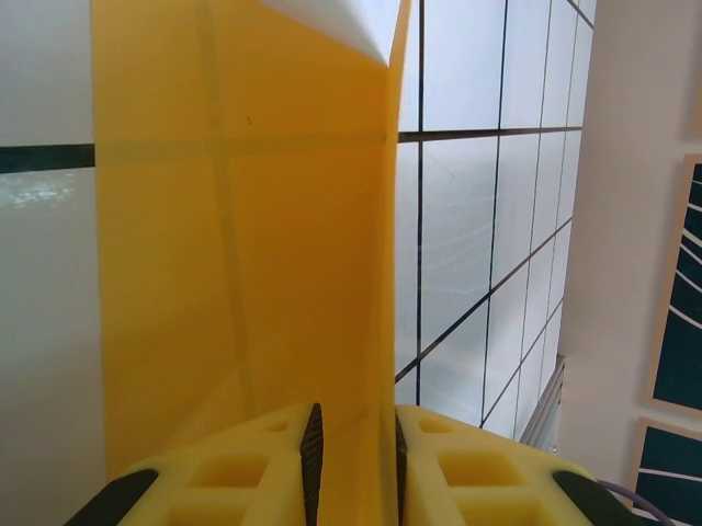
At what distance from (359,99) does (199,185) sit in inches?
2.60

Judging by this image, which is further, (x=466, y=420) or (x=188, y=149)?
(x=466, y=420)

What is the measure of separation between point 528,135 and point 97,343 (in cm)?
30.0

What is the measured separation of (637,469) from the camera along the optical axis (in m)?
0.605

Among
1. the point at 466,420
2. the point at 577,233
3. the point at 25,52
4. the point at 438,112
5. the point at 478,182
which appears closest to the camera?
the point at 25,52

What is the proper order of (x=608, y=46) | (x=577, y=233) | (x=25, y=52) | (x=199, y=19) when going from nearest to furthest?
(x=25, y=52) < (x=199, y=19) < (x=608, y=46) < (x=577, y=233)

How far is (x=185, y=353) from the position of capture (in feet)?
0.319

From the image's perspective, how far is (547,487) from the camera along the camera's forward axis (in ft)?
0.197

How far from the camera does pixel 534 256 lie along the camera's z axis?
14.66 inches

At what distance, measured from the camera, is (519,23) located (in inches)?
10.01

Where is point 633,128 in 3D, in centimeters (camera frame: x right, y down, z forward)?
(33.1, -16.0, 50.0)

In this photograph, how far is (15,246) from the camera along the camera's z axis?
69 mm

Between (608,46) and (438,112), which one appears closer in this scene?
(438,112)

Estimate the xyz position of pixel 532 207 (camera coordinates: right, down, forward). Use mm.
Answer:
(145, -46, 341)

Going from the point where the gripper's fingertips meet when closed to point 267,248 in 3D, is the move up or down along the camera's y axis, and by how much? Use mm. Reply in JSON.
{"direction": "up", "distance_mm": 39}

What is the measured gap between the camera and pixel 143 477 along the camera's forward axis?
63 mm

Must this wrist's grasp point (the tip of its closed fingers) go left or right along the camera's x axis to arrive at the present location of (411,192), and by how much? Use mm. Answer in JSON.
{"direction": "right", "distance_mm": 24}

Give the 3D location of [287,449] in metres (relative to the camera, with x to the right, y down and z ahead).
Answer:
(-0.010, 0.030, 0.071)

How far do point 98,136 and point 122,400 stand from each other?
0.051m

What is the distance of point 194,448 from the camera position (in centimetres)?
7.1

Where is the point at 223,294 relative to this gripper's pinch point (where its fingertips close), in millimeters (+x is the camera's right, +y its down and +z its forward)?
(-31, -27, 10)

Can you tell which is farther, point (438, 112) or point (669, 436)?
point (669, 436)

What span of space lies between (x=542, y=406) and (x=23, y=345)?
55.1cm

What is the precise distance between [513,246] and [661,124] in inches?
12.93

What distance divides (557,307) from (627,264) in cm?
12.4

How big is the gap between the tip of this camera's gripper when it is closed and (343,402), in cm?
5.8

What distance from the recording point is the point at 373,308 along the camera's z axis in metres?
0.159
